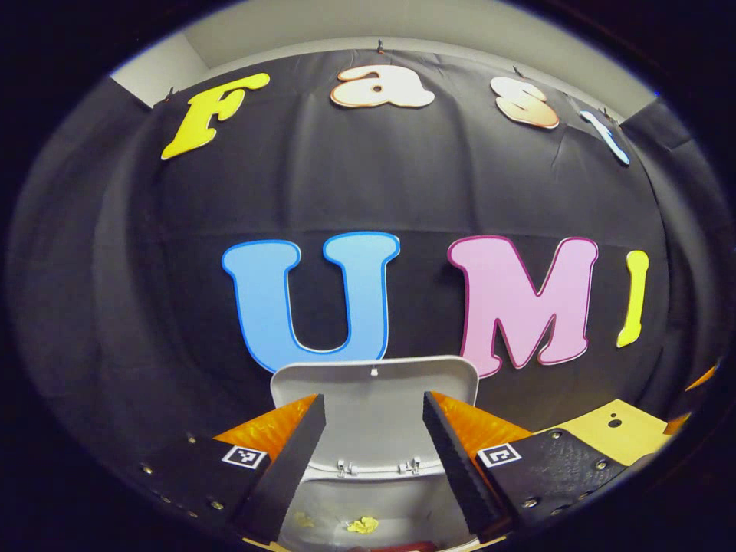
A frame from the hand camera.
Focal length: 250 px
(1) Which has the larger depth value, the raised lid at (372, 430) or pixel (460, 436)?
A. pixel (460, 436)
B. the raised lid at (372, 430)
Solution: B
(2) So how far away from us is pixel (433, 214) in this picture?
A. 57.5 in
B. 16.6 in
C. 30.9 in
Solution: B
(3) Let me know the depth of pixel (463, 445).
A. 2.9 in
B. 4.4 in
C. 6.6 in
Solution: A
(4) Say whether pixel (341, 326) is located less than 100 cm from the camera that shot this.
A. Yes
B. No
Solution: A
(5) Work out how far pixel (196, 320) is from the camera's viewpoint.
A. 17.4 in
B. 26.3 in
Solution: A
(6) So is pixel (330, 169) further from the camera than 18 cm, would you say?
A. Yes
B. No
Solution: A
